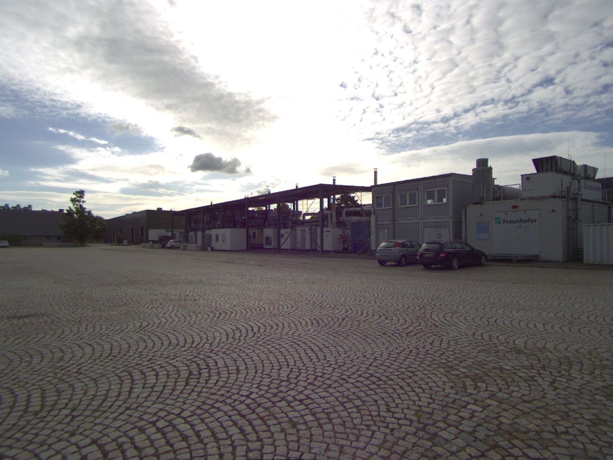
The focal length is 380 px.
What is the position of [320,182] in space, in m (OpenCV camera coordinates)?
(1.35, -4.75, 39.21)

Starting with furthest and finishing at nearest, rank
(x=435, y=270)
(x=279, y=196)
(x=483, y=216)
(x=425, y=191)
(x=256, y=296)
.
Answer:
(x=279, y=196) > (x=425, y=191) > (x=483, y=216) > (x=435, y=270) > (x=256, y=296)

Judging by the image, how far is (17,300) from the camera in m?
8.14

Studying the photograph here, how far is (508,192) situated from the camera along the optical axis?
27568 millimetres

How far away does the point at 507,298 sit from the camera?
8.60m

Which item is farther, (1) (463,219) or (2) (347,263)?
(1) (463,219)

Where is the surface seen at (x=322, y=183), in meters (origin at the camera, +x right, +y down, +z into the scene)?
(1.61, -4.63, 39.35)

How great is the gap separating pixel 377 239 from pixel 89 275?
23145mm

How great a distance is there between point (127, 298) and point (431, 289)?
7.54m

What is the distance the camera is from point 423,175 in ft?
93.9

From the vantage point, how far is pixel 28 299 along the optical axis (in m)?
8.22

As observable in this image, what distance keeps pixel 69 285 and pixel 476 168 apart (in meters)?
24.4

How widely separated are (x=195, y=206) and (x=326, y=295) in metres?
66.0

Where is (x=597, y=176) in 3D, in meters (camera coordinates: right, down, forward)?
(21.25, -3.74, 28.84)

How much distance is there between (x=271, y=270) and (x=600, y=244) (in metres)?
17.4

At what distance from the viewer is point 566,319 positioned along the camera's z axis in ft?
21.9

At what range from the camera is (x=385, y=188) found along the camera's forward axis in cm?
3171

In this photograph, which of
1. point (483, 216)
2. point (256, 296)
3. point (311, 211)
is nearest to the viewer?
point (256, 296)

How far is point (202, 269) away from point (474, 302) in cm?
1198

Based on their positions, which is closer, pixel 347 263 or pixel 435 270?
pixel 435 270

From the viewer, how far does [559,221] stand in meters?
22.3

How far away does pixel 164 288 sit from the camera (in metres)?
9.67
